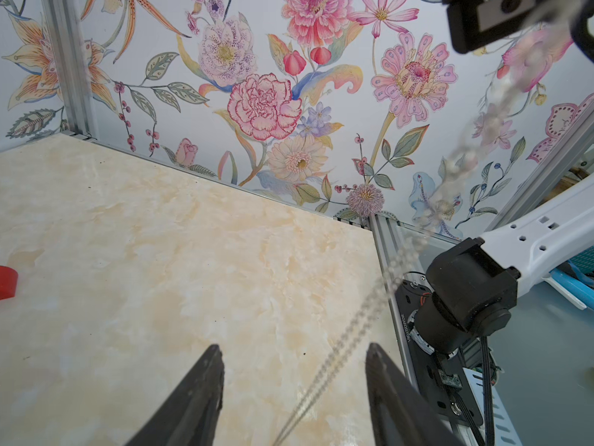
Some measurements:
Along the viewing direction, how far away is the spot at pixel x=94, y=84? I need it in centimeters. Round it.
55

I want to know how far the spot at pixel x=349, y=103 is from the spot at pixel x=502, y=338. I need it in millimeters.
484

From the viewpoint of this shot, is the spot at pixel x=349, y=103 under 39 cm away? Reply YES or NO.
NO

